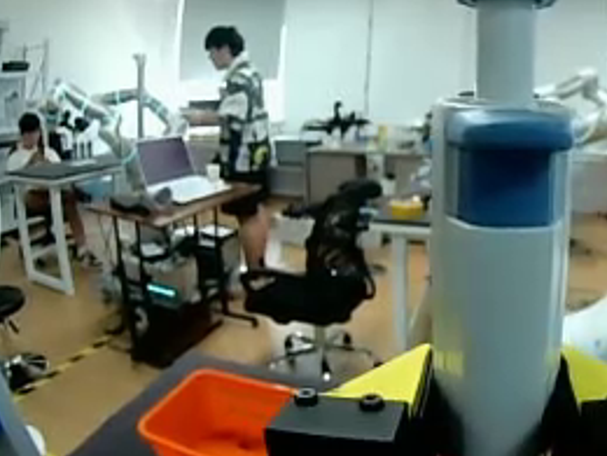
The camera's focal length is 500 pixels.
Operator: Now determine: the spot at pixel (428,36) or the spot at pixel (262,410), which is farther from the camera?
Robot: The spot at pixel (428,36), it's more distant.
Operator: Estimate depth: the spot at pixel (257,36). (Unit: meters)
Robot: 5.54 metres or so.
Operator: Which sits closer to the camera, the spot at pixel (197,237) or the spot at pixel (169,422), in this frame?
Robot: The spot at pixel (169,422), by the look of it.
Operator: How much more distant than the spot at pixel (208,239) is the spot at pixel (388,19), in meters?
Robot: 1.92 metres.
